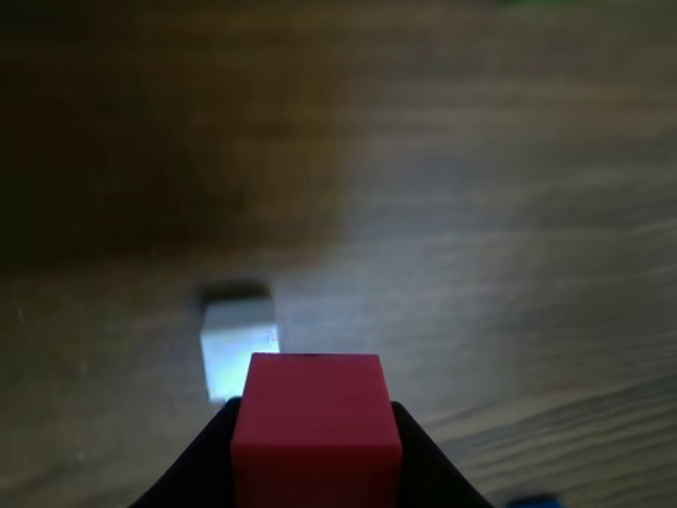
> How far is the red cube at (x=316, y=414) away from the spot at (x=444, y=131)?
12.9cm
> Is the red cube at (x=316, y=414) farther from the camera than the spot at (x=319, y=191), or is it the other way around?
The spot at (x=319, y=191)
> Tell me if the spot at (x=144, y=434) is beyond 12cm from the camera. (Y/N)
Y
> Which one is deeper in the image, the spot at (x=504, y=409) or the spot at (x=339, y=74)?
The spot at (x=504, y=409)
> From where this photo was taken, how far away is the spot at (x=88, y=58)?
15.2cm
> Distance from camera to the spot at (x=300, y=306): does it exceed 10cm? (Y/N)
Y
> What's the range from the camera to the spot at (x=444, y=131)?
17.8cm
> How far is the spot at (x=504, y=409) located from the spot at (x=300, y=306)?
10.3cm
